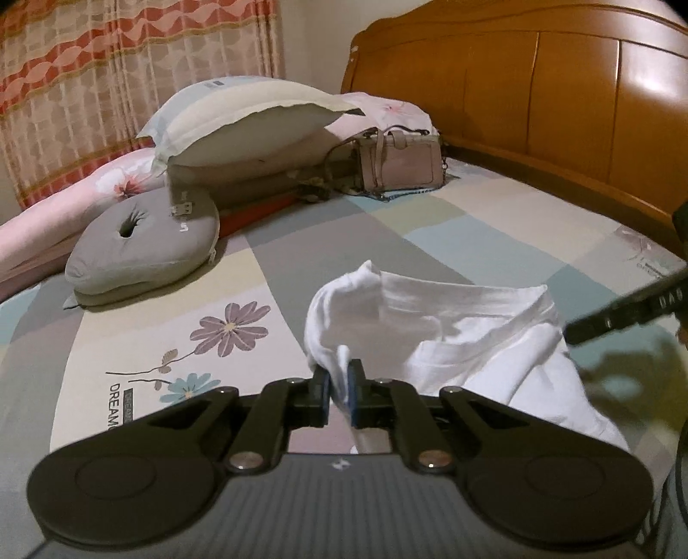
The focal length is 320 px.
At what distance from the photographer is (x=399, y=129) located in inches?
27.45

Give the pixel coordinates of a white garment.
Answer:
(465, 340)

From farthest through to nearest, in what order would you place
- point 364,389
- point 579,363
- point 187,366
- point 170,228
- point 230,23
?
point 230,23
point 170,228
point 187,366
point 579,363
point 364,389

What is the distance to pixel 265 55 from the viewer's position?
1.87 meters

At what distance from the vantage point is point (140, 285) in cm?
45.1

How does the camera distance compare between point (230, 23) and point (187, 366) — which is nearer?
point (187, 366)

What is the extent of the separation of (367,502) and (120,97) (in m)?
2.50

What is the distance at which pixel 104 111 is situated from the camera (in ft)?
4.91

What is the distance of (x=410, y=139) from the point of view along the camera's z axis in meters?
0.68

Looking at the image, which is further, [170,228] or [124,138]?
[124,138]

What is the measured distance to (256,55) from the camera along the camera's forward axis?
6.036 ft

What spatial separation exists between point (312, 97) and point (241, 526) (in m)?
0.69

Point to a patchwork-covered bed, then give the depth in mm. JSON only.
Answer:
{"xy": [495, 241], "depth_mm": 496}

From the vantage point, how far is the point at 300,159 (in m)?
0.73

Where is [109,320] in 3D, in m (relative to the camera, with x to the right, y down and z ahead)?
(-0.369, 0.052, 0.414)

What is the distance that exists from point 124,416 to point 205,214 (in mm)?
396

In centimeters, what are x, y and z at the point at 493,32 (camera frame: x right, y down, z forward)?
(46.6, -77.8, 65.7)

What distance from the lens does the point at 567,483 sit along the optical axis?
0.04m

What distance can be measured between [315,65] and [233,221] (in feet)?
6.74
